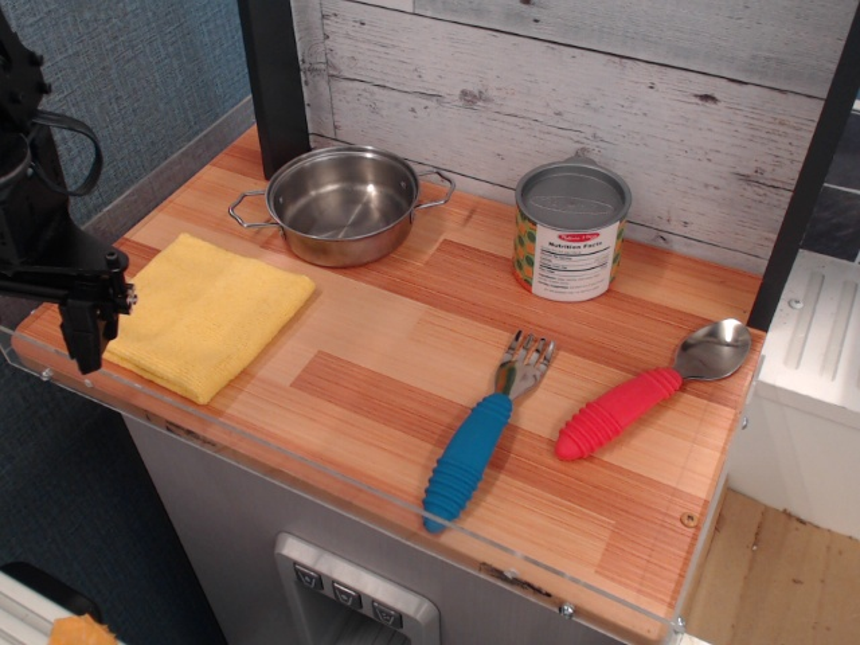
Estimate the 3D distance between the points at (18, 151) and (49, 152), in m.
0.029
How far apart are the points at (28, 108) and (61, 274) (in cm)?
7.7
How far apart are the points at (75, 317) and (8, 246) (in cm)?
4.0
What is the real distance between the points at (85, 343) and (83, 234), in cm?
4.8
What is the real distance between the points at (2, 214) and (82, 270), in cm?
3.7
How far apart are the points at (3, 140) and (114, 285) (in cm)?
7.2
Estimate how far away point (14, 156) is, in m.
0.304
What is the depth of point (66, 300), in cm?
34.2
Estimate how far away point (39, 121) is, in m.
0.323
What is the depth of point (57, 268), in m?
0.331
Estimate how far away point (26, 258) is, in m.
0.330
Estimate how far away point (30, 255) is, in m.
0.332
